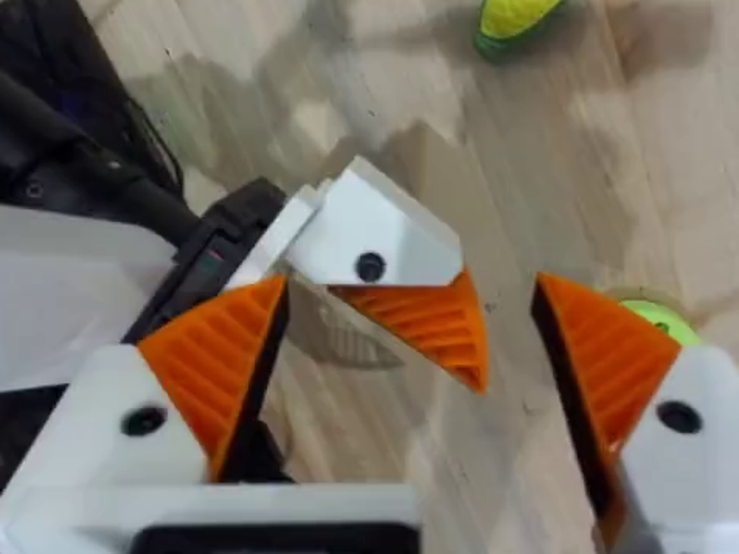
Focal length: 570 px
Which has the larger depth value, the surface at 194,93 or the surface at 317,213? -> The surface at 194,93
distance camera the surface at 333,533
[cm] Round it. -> Approximately 9 centimeters
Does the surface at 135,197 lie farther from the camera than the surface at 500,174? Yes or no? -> No
